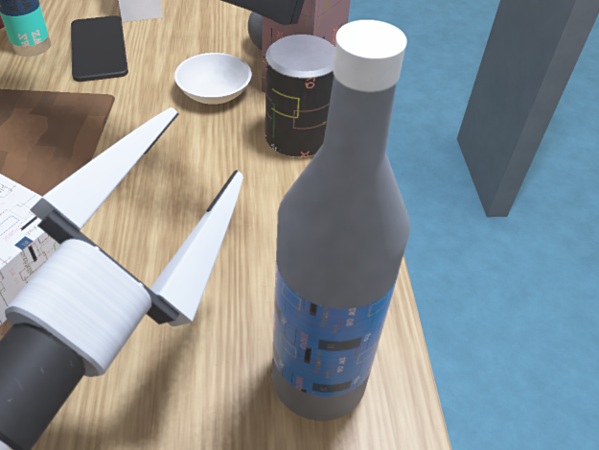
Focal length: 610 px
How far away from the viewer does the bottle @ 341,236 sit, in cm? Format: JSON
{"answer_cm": 31.7}
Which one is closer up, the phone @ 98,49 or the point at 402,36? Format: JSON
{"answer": "point at 402,36"}
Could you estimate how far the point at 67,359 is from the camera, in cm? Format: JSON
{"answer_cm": 32.1}
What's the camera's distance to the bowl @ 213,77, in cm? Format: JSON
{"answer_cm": 74.6}
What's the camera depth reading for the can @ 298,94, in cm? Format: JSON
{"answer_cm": 59.5}
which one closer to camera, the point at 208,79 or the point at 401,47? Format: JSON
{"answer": "point at 401,47"}
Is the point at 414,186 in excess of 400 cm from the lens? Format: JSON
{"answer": false}
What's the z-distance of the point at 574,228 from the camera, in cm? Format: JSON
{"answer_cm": 188.9}
